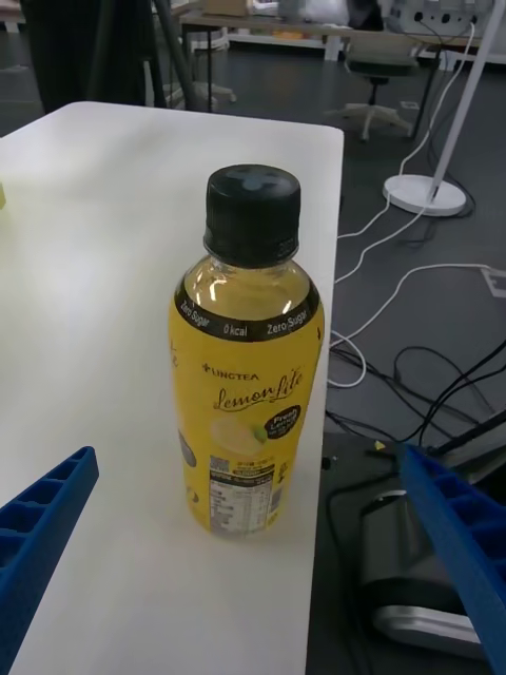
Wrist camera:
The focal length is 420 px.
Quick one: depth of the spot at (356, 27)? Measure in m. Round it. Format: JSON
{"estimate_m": 2.25}

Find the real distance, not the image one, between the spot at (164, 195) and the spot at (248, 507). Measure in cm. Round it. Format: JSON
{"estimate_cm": 49}

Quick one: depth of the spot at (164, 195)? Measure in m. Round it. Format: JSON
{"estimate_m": 0.59}

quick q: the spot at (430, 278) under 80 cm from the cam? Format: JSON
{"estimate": false}

